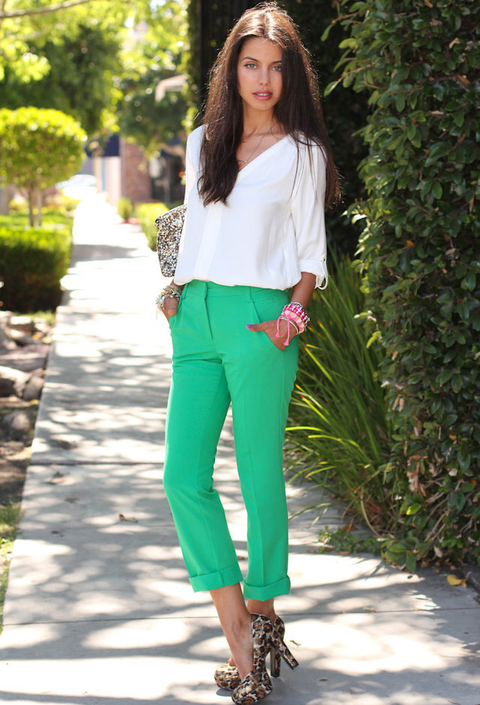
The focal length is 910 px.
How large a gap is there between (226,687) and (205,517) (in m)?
0.58

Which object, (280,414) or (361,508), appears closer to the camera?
(280,414)

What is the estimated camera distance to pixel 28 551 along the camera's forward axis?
160 inches

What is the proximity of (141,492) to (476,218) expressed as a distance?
241cm

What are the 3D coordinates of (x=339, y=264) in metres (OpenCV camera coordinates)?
(0.67, -0.59, 6.11)

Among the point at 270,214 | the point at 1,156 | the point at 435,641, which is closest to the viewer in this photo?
the point at 270,214

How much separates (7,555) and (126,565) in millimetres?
590

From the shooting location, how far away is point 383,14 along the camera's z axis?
345 centimetres

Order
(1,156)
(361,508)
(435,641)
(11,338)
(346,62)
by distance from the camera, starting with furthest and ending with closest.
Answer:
1. (1,156)
2. (11,338)
3. (346,62)
4. (361,508)
5. (435,641)

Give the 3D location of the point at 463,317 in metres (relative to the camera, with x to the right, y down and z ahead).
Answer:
(0.85, -0.13, 3.44)

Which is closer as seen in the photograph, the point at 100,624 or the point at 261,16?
the point at 261,16

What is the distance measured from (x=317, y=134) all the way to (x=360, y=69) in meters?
1.12

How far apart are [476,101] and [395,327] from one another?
92cm

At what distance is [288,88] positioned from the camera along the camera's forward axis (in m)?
2.75

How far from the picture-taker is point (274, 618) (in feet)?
9.48

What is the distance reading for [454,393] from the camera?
3596 mm

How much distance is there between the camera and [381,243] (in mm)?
3693

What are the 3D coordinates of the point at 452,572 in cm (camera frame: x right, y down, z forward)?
(90, 93, 382)

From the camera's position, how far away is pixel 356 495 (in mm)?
4262

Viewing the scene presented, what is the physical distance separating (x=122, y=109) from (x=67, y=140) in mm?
19321

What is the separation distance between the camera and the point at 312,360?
5324 mm

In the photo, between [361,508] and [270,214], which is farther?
[361,508]

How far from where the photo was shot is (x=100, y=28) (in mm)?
24609
